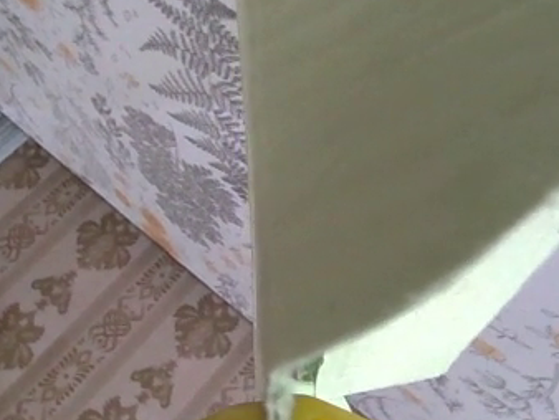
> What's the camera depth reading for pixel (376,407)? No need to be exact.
52cm
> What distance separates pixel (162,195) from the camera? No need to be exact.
49cm
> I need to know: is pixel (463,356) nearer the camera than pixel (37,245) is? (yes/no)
yes
